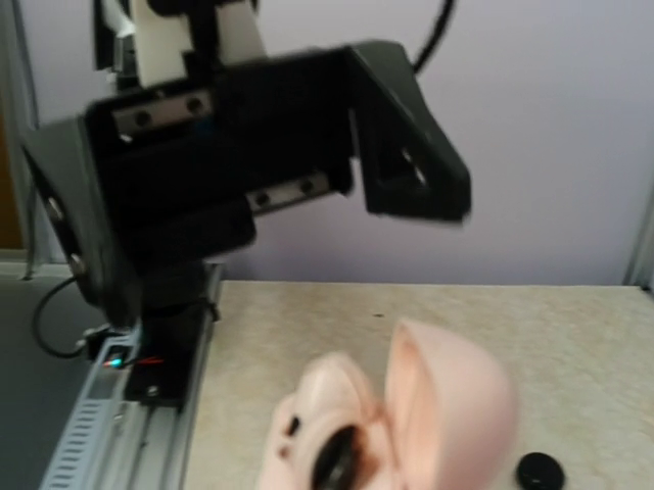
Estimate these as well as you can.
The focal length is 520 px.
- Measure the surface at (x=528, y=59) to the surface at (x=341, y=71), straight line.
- 0.625 m.
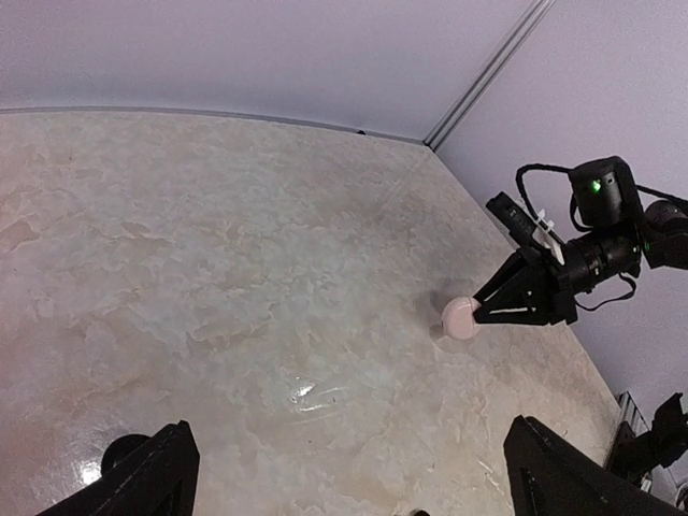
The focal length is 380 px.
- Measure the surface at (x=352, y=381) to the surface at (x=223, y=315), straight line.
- 0.126 m.
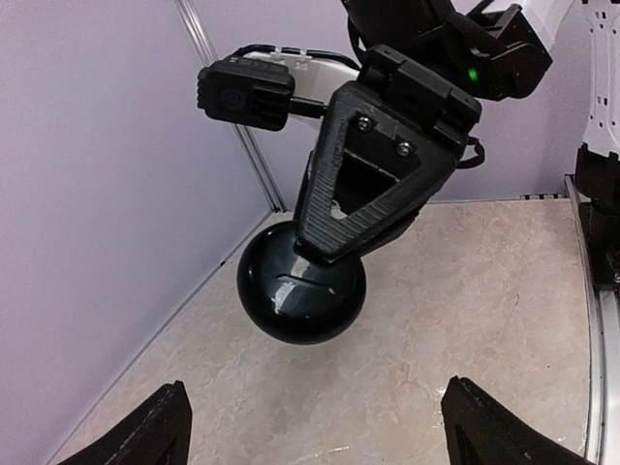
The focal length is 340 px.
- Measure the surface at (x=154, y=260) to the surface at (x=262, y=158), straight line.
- 0.397 m.
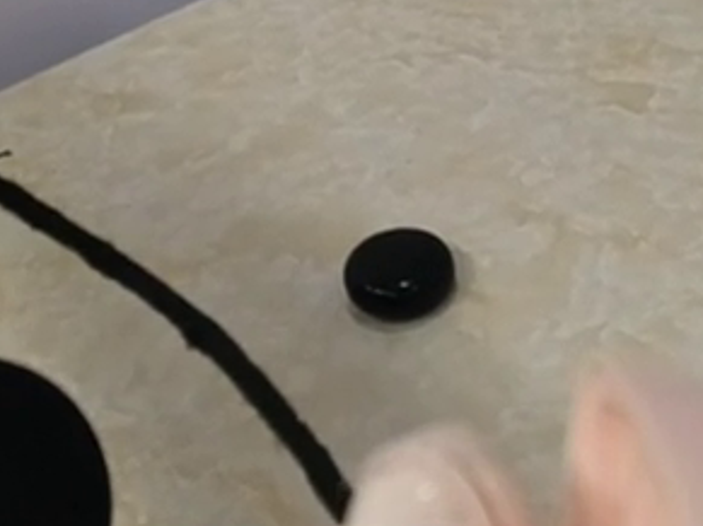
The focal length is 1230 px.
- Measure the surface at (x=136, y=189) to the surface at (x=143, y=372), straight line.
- 0.155 m.
